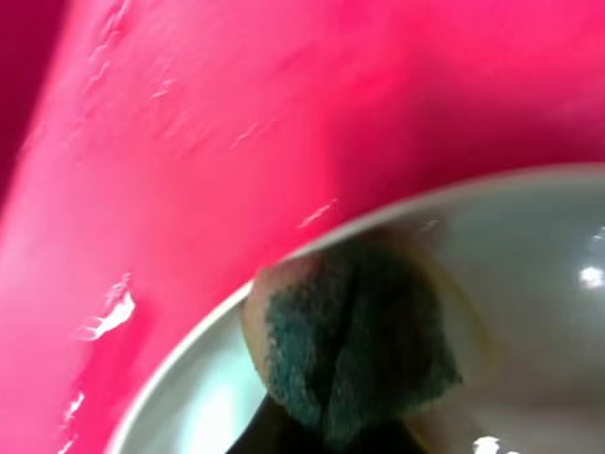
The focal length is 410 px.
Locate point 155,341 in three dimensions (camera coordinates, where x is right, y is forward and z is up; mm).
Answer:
(-33, 94, -26)

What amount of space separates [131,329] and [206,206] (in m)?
0.034

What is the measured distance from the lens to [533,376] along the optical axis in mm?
93

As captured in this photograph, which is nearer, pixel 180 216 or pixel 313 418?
pixel 313 418

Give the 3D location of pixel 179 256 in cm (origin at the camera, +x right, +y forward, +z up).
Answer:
(-2.6, 8.7, -0.6)

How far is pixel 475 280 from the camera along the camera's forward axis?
86 mm

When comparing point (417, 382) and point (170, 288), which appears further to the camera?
point (170, 288)

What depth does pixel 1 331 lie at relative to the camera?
9.3cm

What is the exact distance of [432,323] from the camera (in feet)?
0.252

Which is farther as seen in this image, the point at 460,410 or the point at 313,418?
the point at 460,410

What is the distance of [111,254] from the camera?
3.43 inches

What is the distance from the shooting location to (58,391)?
0.098 metres

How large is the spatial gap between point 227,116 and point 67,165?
1.27 inches

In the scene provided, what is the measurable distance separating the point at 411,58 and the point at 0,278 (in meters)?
0.094

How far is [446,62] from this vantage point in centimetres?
7.5

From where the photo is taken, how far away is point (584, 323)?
0.291ft

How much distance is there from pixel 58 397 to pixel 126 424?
0.055 feet

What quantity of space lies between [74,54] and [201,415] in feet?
0.261

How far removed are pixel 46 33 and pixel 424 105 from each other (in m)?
0.069

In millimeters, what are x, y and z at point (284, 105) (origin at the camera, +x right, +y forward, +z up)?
(-3, 78, 23)

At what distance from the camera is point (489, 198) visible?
0.079 metres
